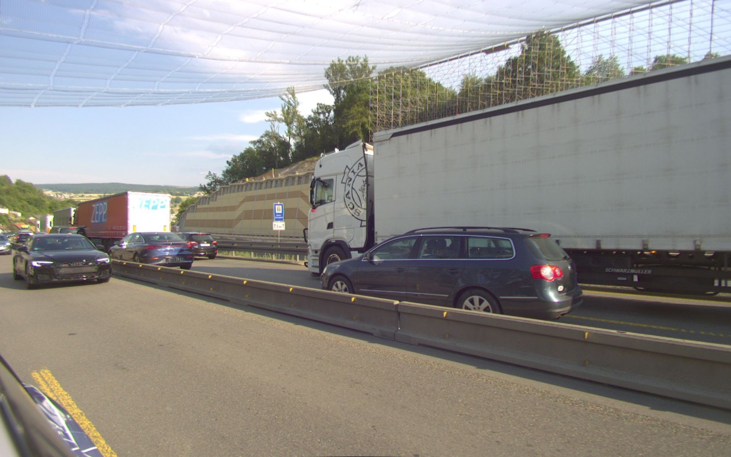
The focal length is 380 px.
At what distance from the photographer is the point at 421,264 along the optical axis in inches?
234

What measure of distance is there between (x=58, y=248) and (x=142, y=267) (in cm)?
278

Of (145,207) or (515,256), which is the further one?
(145,207)

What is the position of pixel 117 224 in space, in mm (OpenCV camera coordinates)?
(-15967, -181, 25076)

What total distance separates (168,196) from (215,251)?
8.05 metres

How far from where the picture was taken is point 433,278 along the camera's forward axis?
577 centimetres

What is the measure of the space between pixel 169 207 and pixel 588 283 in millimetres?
25945

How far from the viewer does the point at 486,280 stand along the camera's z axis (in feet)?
17.0

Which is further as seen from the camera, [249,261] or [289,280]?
[249,261]

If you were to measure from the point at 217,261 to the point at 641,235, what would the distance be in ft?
60.8

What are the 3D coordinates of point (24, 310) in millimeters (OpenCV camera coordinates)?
(-6396, 1537, 7248)

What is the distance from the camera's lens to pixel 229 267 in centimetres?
1602

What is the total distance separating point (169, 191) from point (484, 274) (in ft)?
82.4

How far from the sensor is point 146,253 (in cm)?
1317

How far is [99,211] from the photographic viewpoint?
28.1 metres

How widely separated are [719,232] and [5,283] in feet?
56.2

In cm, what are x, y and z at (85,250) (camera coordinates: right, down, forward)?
(-877, 71, 1213)

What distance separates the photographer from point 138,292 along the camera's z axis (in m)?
9.37

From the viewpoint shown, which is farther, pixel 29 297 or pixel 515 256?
pixel 29 297

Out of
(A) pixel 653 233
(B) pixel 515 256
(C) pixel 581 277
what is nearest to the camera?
(C) pixel 581 277

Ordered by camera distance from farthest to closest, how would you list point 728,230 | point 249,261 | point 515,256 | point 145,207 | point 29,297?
point 145,207 > point 249,261 > point 29,297 > point 728,230 > point 515,256

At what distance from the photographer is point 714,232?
5725 millimetres

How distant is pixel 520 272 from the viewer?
16.3 ft
